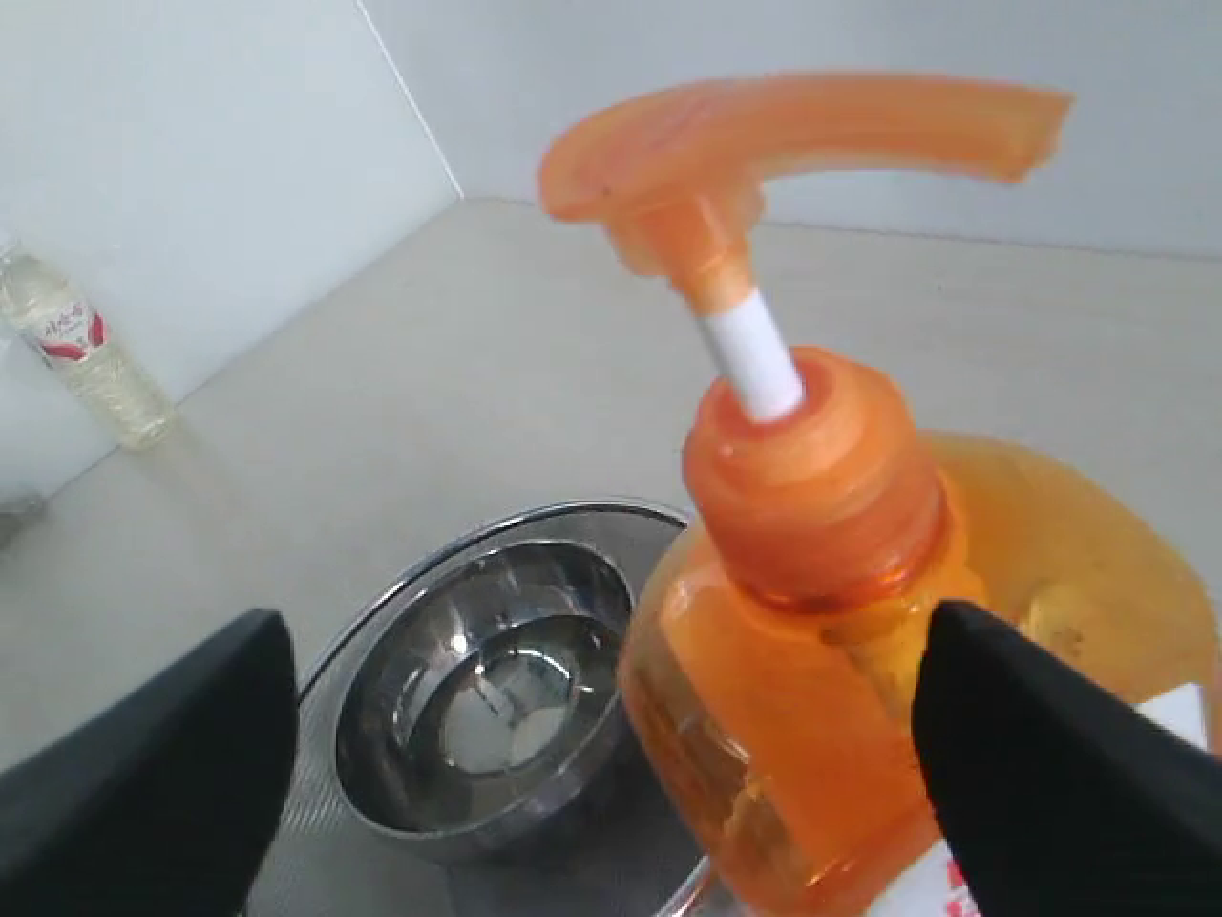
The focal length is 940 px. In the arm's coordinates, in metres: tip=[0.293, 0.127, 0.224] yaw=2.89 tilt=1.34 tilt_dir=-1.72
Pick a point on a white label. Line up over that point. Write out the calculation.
White label: pixel (930, 889)
Spot straight below the gripper: (733, 883)
Error right in the picture: about 0.028 m
Error up in the picture: about -0.004 m
Picture right, in the arm's axes = (cos(yaw), sin(yaw)) = (cos(2.89), sin(2.89)) = (-0.969, 0.249)
Picture up, in the arm's axes = (-sin(yaw), cos(yaw)) = (-0.249, -0.969)
Move = error right * picture right + error up * picture up = 0.028 * (-0.969, 0.249) + (-0.004) * (-0.249, -0.969) = (-0.026, 0.011) m
Target = tip + move = (0.293, 0.127) + (-0.026, 0.011) = (0.267, 0.138) m
Distance to move = sqrt((-0.026)^2 + 0.011^2) = 0.028 m
Already lined up (within 0.02 m)? 0.028 >= 0.02, so no
